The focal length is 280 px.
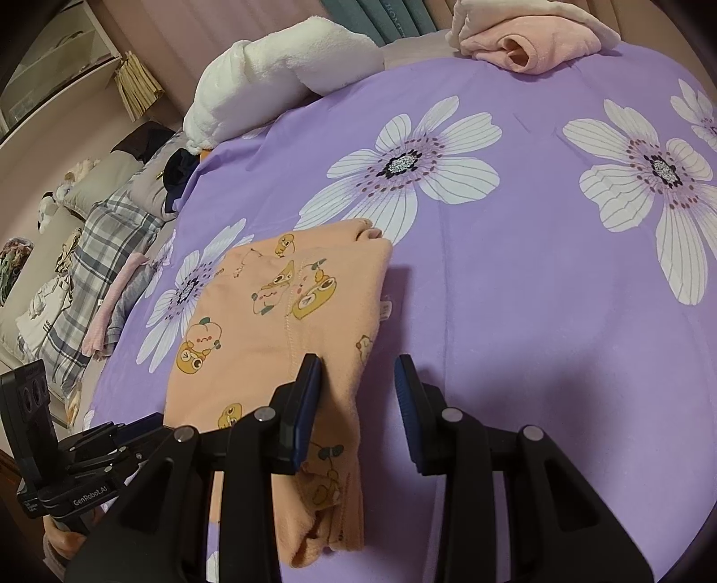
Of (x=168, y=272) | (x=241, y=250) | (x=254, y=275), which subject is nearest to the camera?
(x=254, y=275)

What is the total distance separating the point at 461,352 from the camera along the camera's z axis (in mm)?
137

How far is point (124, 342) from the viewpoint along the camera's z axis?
15.40 inches

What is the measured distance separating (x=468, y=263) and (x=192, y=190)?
0.600 metres

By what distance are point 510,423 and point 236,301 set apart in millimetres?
206

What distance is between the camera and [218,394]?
6.20 inches

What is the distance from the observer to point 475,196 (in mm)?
199

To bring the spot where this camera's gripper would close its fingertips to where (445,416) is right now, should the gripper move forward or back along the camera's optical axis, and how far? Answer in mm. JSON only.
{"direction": "back", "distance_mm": 52}

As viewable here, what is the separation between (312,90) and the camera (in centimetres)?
39.0

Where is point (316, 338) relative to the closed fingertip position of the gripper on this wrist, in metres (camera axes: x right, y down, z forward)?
(-0.022, -0.015, 0.003)

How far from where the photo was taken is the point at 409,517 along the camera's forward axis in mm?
95

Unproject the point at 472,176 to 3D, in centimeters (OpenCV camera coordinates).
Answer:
(10.0, -10.4, 21.4)

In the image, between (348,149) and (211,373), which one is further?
(348,149)

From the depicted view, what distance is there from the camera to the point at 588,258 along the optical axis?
124 millimetres

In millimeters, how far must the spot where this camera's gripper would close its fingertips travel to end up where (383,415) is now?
30

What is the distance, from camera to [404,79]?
1.106 feet

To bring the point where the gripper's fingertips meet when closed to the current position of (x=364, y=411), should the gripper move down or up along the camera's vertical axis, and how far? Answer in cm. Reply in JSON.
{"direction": "down", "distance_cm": 2.7}

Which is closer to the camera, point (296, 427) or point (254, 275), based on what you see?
point (296, 427)

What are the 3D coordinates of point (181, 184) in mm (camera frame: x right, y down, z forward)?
(-490, -300, 598)

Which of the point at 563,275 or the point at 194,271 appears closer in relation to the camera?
the point at 563,275

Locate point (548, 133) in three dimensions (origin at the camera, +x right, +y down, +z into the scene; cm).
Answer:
(18.9, -15.9, 19.1)

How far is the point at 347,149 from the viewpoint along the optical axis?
0.360 m

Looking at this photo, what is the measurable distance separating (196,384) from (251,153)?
478 mm

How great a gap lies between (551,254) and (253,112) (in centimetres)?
54.1

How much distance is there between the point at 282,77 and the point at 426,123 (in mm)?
277

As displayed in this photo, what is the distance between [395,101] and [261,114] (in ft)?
0.883

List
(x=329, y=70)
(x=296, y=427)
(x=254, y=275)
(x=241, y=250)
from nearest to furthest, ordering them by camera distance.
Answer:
(x=296, y=427) < (x=254, y=275) < (x=241, y=250) < (x=329, y=70)
